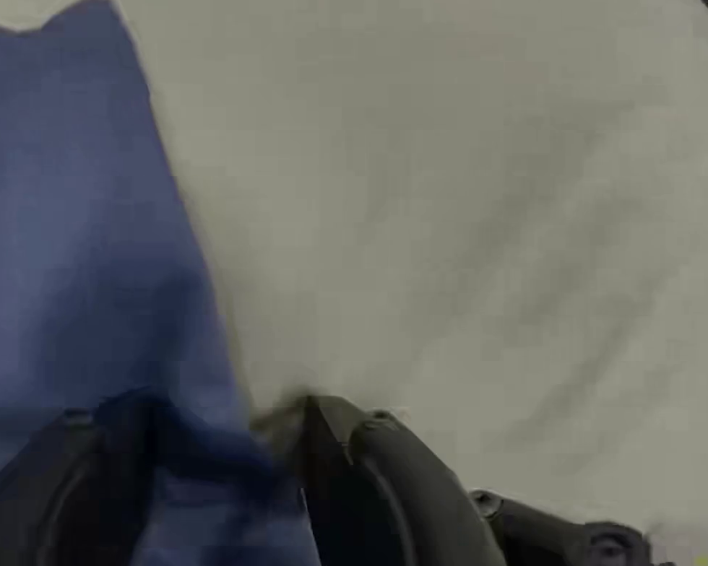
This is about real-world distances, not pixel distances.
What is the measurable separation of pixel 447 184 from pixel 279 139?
59mm

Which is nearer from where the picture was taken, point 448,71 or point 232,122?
point 232,122

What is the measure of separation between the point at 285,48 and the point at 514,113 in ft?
0.31

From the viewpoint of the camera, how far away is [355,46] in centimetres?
13.2

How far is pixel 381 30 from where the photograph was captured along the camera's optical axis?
13.6 cm

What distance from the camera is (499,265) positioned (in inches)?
5.83

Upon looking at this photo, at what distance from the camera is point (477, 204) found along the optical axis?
14.3cm

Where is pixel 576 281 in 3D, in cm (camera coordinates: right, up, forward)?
(9.0, -0.2, 15.5)

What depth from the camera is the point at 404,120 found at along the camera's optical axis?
0.13m

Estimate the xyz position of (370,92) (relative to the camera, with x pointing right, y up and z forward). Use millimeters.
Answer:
(9, 64, 132)

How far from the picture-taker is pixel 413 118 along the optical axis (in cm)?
13.6

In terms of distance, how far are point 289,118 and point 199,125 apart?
2.9 centimetres

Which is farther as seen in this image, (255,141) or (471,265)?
(471,265)

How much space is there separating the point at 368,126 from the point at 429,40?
0.05m

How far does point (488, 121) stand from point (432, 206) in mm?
43

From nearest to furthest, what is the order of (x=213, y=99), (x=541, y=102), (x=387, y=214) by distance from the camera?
(x=213, y=99) → (x=387, y=214) → (x=541, y=102)

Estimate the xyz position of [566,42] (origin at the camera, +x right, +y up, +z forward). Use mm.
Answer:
(118, 112, 173)

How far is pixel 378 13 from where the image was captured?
5.41 inches

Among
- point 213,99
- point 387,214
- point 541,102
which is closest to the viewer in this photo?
point 213,99

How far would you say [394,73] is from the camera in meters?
0.14

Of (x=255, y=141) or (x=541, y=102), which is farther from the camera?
(x=541, y=102)

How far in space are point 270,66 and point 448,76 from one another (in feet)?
0.22

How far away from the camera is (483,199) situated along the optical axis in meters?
0.14
